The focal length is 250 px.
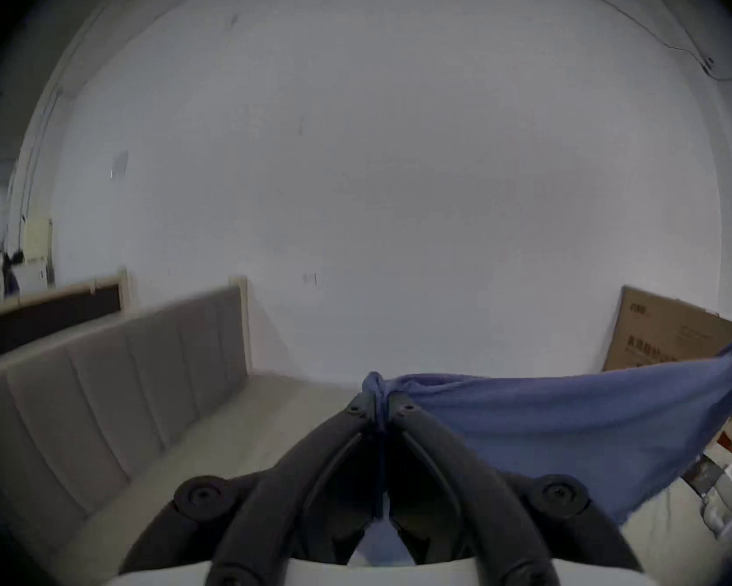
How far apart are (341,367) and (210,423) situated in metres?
0.497

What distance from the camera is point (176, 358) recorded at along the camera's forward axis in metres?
0.537

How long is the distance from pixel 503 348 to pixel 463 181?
1.996 feet

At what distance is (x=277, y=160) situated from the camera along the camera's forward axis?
2.547 ft

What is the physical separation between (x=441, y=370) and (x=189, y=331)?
83.6 centimetres

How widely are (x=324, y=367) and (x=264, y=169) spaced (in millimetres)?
762

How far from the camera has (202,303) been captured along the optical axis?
0.646m

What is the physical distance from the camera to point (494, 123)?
0.658 metres

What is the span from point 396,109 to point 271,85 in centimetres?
51.9

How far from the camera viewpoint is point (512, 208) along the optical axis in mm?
711

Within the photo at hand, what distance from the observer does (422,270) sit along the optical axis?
0.792m

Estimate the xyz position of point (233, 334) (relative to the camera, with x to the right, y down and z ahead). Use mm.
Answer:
(-480, 149, 820)

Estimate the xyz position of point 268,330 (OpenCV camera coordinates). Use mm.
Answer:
(-372, 144, 905)

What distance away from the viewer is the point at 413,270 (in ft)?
2.609

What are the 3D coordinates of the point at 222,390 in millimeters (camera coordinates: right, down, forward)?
(-488, 329, 722)

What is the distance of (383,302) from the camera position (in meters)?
0.829

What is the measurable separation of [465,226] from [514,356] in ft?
1.692

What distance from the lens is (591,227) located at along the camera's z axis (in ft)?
2.198

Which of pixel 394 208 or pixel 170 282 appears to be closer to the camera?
pixel 394 208

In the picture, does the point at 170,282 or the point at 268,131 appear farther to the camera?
the point at 170,282
